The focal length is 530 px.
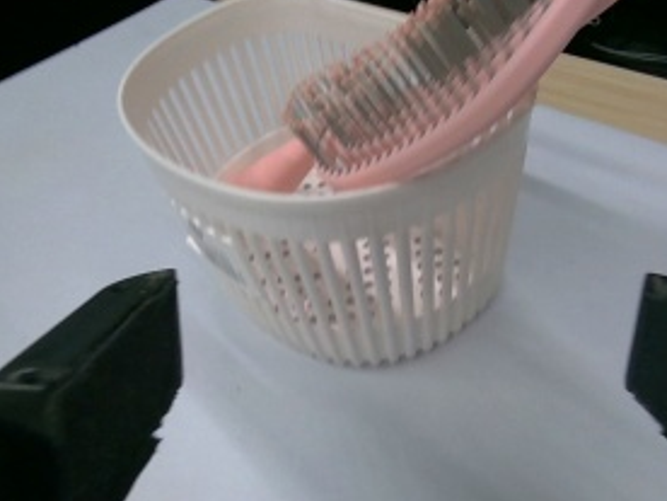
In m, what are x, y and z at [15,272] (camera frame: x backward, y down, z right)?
(-0.296, 0.012, -0.176)

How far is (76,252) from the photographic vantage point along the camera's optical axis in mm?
299

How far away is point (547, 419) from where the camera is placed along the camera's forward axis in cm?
19.2

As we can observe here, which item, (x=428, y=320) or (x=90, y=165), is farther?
(x=90, y=165)

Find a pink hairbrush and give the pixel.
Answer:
(445, 73)

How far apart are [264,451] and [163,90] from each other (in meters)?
0.155

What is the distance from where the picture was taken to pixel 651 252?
232 mm

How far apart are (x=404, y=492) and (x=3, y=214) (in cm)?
29.7

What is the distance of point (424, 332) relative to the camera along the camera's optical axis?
8.09 inches

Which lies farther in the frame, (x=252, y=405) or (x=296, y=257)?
(x=252, y=405)

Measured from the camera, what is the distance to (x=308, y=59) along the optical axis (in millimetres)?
255

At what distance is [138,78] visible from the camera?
212 mm

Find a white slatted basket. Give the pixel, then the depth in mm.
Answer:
(349, 267), 166 mm

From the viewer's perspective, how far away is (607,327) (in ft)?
0.694

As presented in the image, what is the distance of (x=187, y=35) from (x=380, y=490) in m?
0.204

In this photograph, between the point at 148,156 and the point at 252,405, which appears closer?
the point at 148,156

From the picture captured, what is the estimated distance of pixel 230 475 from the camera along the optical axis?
7.86 inches

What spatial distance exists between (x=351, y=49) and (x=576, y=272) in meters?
0.142

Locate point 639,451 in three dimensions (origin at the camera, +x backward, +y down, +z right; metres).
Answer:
(-0.178, 0.070, 0.107)
